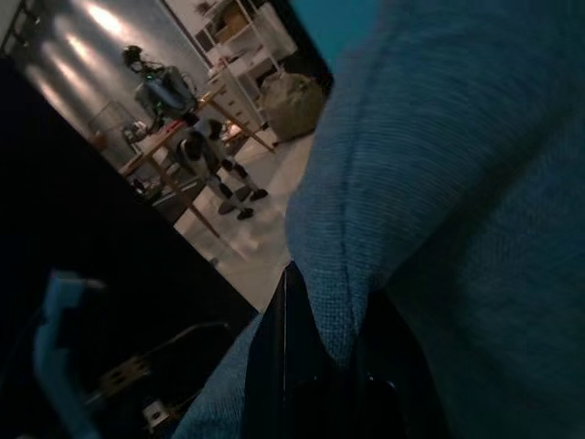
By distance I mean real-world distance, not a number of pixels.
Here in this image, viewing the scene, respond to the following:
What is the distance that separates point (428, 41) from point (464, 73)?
0.40 inches

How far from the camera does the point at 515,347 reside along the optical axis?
9.2 centimetres

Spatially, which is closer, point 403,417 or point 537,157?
point 403,417

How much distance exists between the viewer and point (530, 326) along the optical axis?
3.58 inches

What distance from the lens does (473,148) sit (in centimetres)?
7.2

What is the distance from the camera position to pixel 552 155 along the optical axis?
0.085m

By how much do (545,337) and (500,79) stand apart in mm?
64

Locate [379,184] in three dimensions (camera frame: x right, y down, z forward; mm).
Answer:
(17, -6, 71)

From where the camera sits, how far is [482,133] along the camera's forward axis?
0.238 feet

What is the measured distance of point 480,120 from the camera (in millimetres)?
72

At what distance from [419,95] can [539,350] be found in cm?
7.1

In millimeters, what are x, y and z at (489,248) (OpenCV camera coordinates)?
(48, 8, 89)

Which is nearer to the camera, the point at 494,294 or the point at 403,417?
the point at 403,417

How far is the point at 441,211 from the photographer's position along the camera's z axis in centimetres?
7.4

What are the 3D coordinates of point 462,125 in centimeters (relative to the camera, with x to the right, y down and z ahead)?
(3.3, -1.7, 7.2)

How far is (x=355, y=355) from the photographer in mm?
66

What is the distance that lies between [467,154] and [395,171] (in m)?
0.015

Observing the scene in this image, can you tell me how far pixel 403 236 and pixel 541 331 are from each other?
0.166 ft

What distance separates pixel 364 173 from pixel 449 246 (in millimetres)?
34

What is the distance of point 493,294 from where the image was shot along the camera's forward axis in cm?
9.1

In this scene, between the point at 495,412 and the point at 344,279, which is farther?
the point at 495,412
